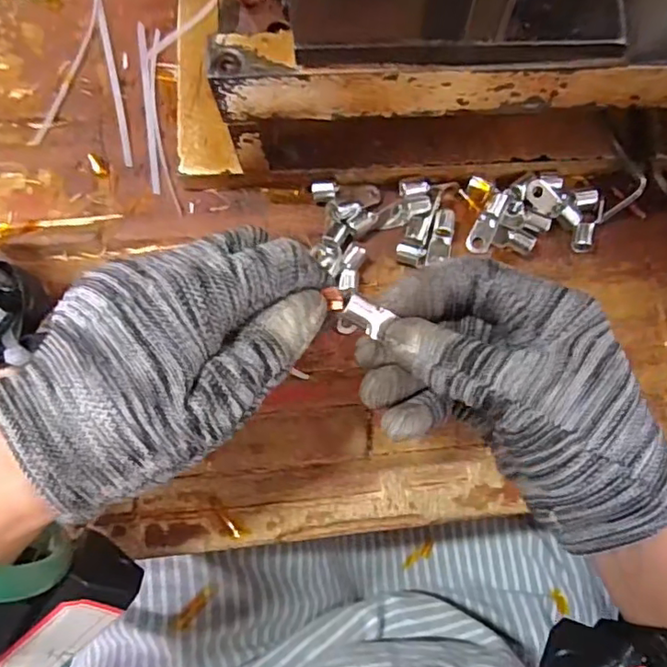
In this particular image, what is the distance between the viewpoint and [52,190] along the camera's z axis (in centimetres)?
31.6

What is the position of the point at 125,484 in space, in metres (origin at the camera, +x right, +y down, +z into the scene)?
(-0.066, 0.049, 0.180)

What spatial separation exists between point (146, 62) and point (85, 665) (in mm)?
377

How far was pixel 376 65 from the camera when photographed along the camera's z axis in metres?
0.23

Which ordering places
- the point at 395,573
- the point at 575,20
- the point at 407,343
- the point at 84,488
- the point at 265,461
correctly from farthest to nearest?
the point at 395,573 → the point at 265,461 → the point at 575,20 → the point at 407,343 → the point at 84,488

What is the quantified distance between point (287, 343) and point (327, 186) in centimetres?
13.7

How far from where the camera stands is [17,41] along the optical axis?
342 millimetres

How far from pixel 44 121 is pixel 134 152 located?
5.0 centimetres

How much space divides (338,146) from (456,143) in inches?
2.39

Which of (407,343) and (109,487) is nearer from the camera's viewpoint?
(109,487)

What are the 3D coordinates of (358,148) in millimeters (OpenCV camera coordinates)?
(14, -93, 300)

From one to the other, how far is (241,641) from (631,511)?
28.1 centimetres

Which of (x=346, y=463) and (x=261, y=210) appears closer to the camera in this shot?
(x=346, y=463)

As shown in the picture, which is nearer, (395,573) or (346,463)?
(346,463)

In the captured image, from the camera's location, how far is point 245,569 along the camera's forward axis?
1.192 ft

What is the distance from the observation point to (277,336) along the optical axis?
19.0cm

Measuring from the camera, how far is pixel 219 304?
0.18m

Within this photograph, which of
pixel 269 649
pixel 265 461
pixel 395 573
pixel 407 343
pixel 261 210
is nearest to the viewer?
pixel 407 343

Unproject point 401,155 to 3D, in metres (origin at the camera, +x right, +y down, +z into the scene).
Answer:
(0.036, -0.090, 0.301)

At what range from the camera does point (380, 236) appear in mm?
305

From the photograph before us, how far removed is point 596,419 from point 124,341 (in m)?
0.15

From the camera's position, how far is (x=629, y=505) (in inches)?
6.97

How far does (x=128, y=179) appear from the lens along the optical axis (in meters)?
0.32
